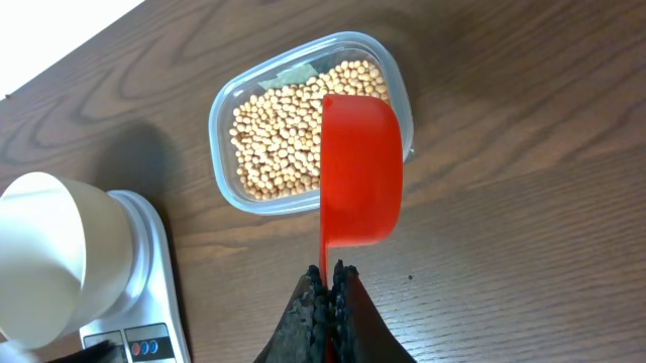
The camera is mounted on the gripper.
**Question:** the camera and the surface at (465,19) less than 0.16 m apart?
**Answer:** No

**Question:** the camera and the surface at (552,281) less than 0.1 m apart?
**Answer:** No

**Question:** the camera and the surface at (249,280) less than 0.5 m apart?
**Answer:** Yes

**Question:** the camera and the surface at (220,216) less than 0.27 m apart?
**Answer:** No

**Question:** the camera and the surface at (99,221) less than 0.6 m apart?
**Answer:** Yes

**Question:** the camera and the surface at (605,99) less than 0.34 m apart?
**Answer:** Yes

